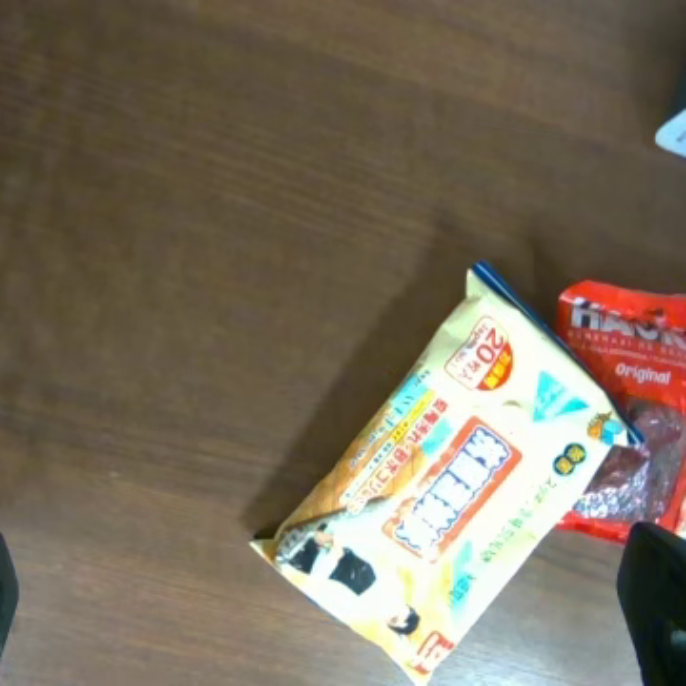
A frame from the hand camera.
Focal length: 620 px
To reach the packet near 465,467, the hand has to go right.
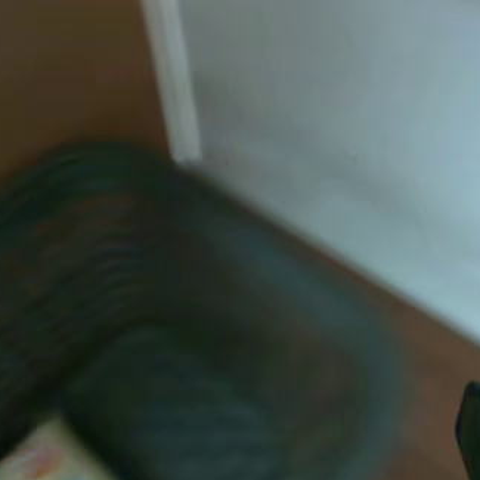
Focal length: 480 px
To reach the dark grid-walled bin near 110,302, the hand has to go left.
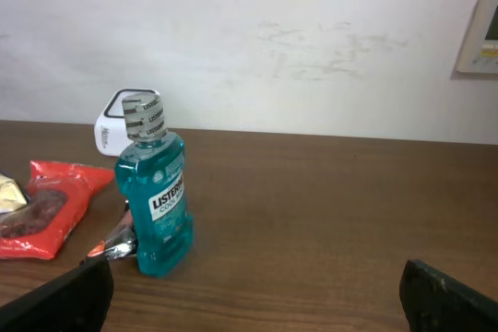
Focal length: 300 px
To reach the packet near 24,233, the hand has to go left.
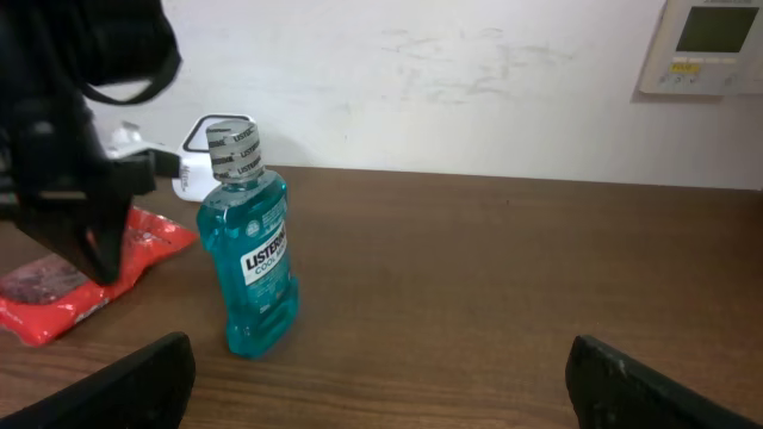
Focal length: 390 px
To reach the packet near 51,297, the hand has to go left.
